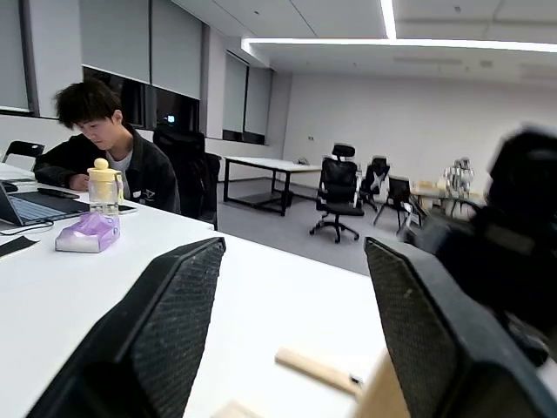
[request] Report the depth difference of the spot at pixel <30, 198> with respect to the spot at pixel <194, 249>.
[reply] With the spot at pixel <194, 249> set to zero depth, the spot at pixel <30, 198> sits at 75.3 centimetres.
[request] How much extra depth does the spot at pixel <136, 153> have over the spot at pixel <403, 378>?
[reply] The depth gap between the spot at pixel <403, 378> and the farther spot at pixel <136, 153> is 101.0 centimetres.
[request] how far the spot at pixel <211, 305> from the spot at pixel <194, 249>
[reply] The estimated distance from the spot at pixel <194, 249> to the spot at pixel <211, 305> is 2.1 centimetres.
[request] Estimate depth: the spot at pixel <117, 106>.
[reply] The camera is separated from the spot at pixel <117, 106> by 98.6 centimetres.
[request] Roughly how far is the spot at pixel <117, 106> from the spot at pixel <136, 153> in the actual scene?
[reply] A string stretched from the spot at pixel <117, 106> to the spot at pixel <136, 153> would measure 17.7 centimetres.
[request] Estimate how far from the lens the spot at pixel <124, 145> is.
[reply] The depth of the spot at pixel <124, 145> is 105.1 centimetres.
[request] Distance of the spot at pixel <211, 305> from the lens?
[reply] The spot at pixel <211, 305> is at a depth of 8.9 centimetres.
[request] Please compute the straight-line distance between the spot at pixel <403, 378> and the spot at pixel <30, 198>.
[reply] Between the spot at pixel <403, 378> and the spot at pixel <30, 198>, the distance is 114.9 centimetres.
